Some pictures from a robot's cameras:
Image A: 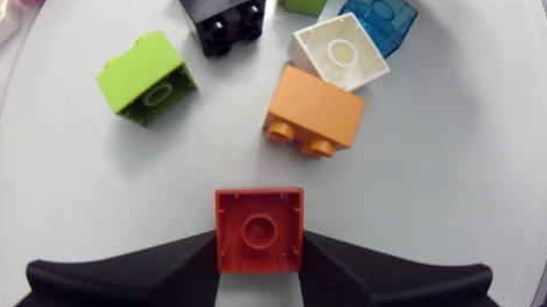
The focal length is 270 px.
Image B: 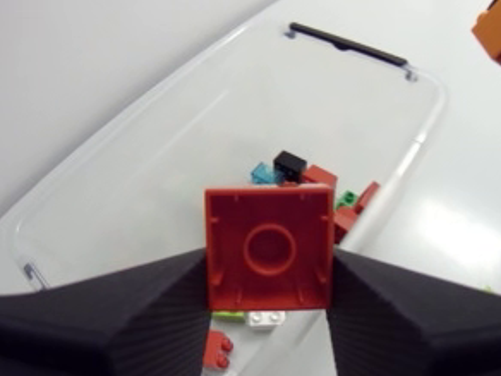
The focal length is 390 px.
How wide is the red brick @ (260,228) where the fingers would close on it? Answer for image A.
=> 3.0 cm
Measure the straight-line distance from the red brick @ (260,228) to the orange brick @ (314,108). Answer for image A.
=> 4.5 cm
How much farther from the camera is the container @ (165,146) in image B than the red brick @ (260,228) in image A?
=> 21.0 cm
